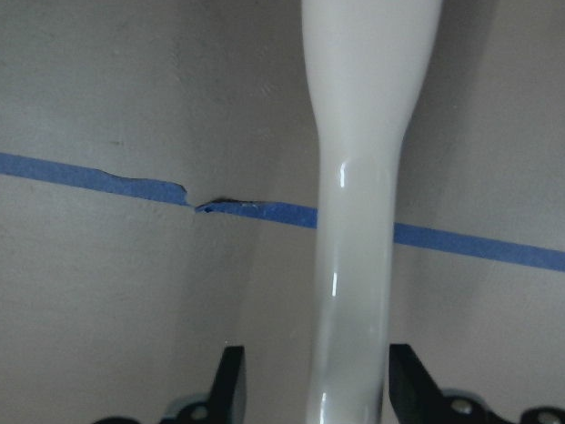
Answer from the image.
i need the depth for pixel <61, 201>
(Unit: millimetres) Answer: The camera is 192 mm from pixel <61, 201>.
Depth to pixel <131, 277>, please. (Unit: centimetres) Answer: 20.6 cm, roughly.
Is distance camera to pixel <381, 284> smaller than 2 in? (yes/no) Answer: no
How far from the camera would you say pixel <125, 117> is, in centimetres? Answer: It's 17.7 cm away.
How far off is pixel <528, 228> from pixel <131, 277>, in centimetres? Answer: I get 18.6 cm.
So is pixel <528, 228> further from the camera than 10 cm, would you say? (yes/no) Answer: yes
